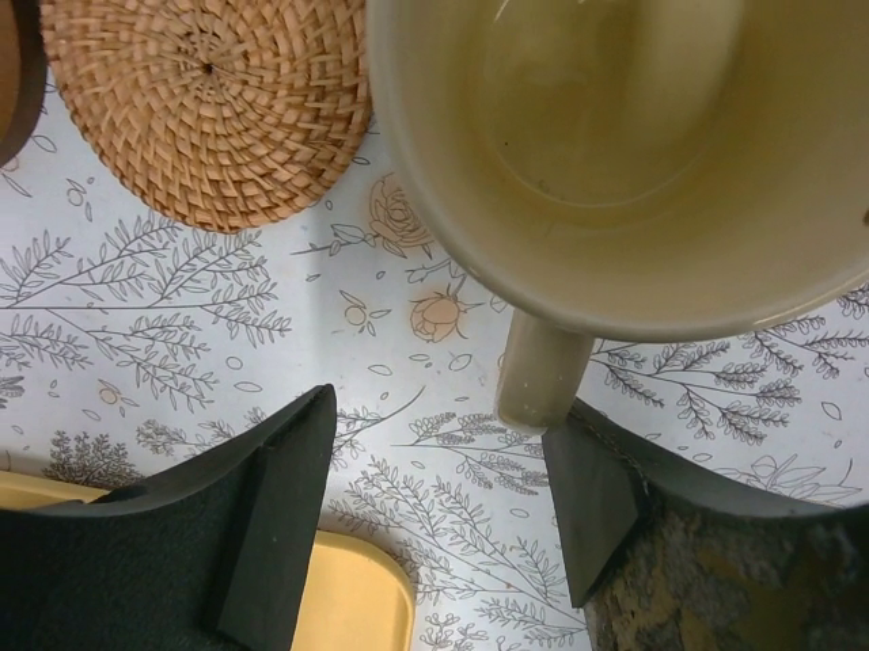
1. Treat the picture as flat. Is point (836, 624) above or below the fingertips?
below
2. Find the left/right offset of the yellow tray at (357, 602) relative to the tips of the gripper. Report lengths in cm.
3.7 centimetres left
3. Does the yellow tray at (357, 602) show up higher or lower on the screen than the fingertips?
lower
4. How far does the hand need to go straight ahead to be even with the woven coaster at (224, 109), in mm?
81 millimetres
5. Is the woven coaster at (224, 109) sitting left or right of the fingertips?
left
